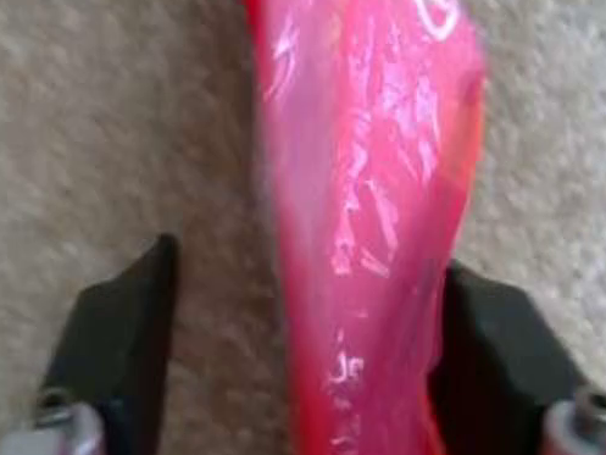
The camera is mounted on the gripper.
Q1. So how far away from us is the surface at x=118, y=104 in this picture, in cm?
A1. Depth: 12.6 centimetres.

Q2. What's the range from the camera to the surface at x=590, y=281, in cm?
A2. 16.8 centimetres, roughly.

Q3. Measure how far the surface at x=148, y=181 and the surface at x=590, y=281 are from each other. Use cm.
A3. approx 12.0 centimetres

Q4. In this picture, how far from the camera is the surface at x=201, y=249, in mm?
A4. Its depth is about 133 millimetres.

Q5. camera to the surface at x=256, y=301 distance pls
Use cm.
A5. 13.8 centimetres or so.

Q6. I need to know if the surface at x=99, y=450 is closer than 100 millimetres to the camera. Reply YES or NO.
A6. YES

